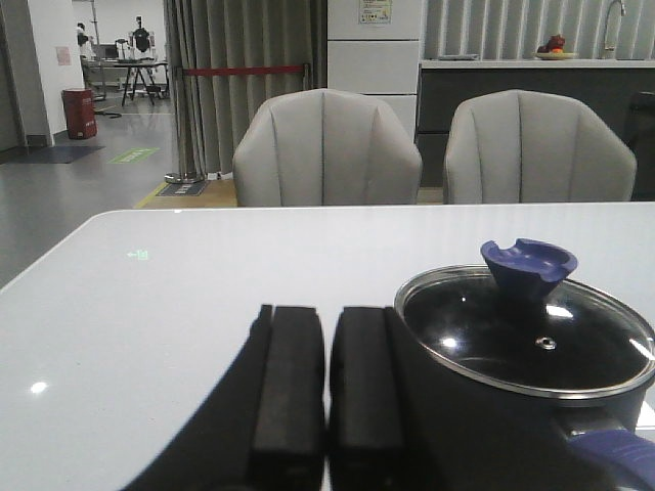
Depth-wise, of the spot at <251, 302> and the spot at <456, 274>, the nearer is the spot at <456, 274>.
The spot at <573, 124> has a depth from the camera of 1.316 metres.
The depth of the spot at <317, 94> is 1.361 metres.
